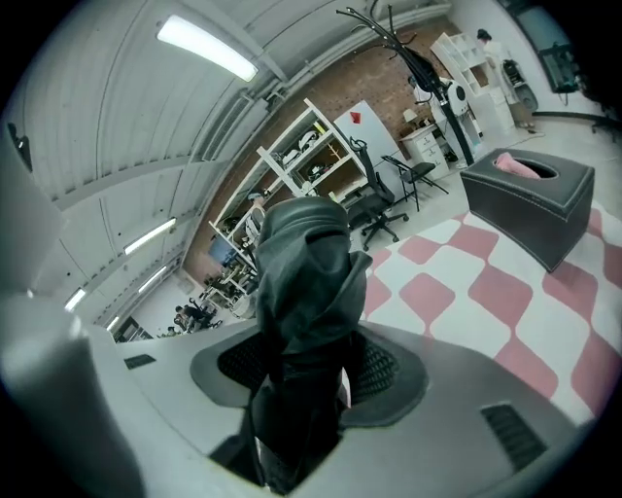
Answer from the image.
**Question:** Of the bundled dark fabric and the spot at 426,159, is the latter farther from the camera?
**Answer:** Yep

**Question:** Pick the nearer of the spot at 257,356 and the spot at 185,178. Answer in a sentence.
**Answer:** Comparing the spot at 257,356 and the spot at 185,178, the smaller distance from the camera belongs to the spot at 257,356.

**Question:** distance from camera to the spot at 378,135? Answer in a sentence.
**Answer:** The depth of the spot at 378,135 is 1.60 m.

